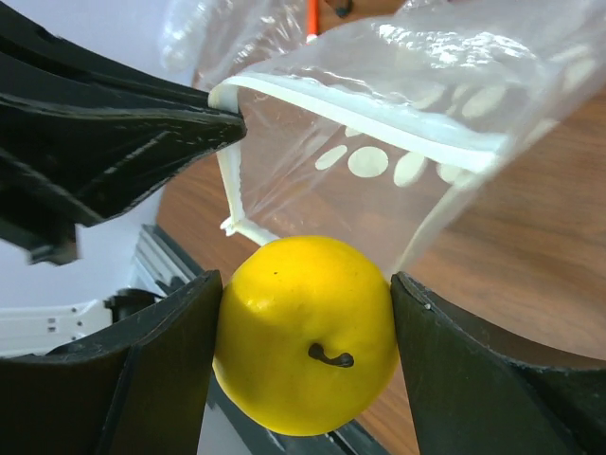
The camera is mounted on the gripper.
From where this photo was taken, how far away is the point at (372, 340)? About 5.0 in.
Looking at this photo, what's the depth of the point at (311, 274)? That's 5.0 in.
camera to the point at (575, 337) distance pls Its depth is about 10.2 in.
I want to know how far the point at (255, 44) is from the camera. That's 20.3 in.
